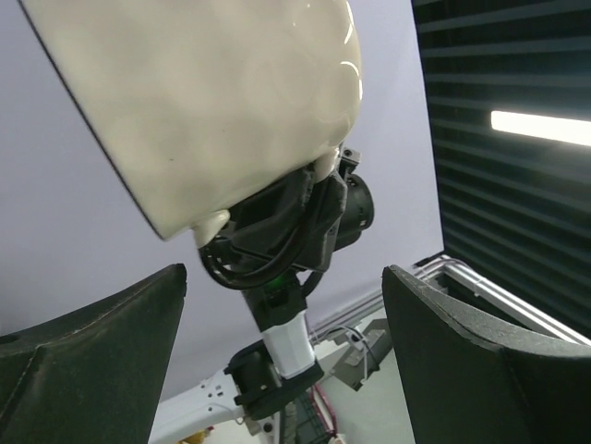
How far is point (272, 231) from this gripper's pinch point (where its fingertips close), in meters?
0.028

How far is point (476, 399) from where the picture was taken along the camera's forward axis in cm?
7.0

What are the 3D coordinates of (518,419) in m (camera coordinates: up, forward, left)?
(-0.033, 0.061, -0.037)

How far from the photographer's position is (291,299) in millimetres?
334

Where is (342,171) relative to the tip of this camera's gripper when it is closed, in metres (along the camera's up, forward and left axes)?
(0.057, 0.105, -0.037)

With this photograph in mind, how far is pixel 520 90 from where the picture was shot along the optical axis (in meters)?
1.878

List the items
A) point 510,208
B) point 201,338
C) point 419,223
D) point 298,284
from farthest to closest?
point 510,208 → point 419,223 → point 201,338 → point 298,284

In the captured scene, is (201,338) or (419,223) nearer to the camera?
(201,338)

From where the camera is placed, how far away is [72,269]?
67.1 cm

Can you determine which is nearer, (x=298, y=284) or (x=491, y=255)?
(x=298, y=284)

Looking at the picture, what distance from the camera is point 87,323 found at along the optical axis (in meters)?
0.086

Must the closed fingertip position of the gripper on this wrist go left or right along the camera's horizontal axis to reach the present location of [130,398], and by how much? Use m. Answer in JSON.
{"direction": "left", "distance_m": 0.041}

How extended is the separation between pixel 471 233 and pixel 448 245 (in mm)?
321

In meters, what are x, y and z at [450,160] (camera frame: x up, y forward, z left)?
(0.471, 2.573, -1.088)

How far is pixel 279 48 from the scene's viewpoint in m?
0.101

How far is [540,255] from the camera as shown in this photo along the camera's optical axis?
2.182 meters

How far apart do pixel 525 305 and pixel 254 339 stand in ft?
1.975

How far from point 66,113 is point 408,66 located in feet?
2.091

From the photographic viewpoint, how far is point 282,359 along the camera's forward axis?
471mm

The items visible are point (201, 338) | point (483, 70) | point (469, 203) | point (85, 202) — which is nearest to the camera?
point (85, 202)

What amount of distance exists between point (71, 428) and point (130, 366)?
26 mm

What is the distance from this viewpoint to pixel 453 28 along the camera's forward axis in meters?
2.087

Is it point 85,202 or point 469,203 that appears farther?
point 469,203

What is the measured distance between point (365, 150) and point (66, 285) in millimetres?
649

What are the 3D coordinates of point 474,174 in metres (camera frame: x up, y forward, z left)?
(0.350, 2.418, -1.185)

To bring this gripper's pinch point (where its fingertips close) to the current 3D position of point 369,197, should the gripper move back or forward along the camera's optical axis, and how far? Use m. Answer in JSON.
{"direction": "forward", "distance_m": 0.183}

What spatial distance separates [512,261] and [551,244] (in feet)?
1.200
